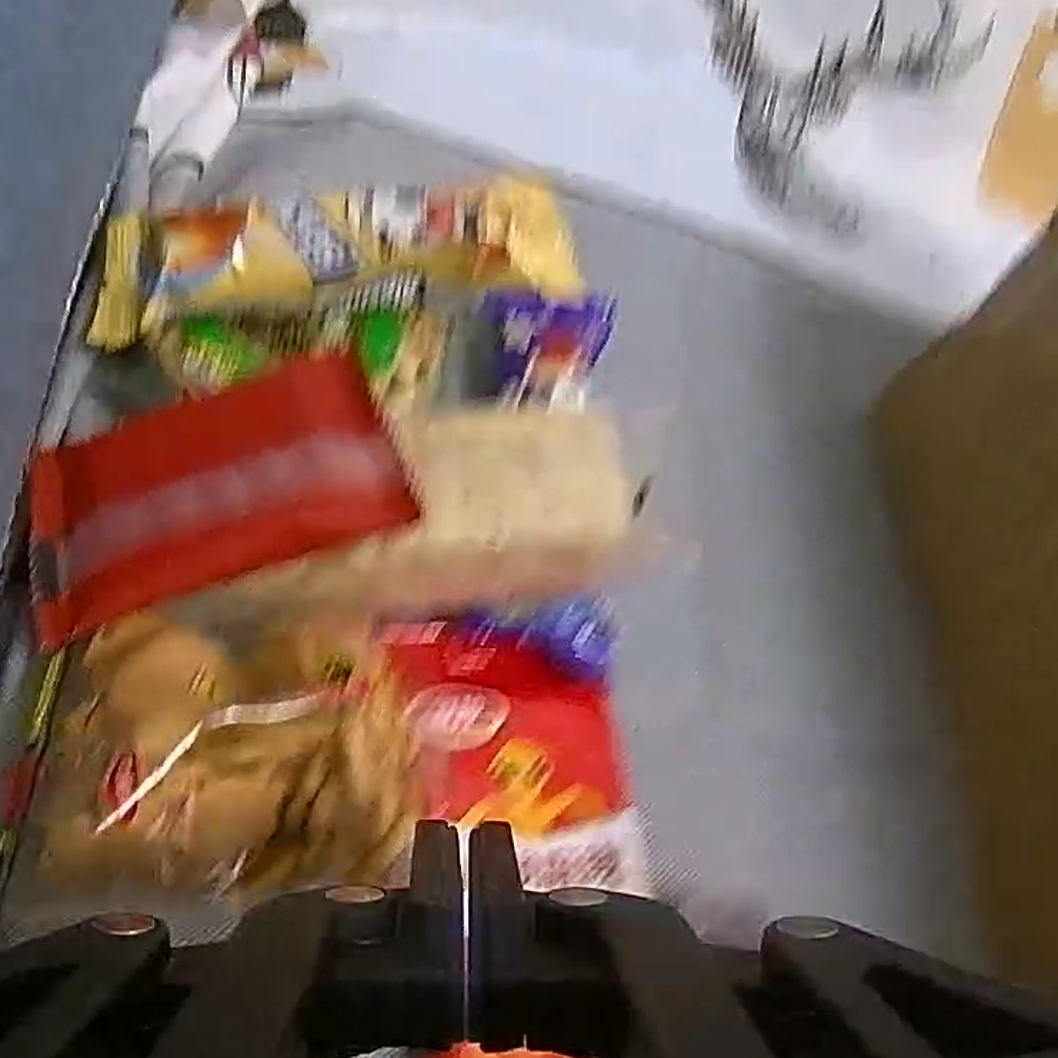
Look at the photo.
Q: Can u tell how long the red packet @ (190, 496) is
A: 7.7 centimetres
Q: The red packet @ (190, 496) — depth?
A: 20.7 centimetres
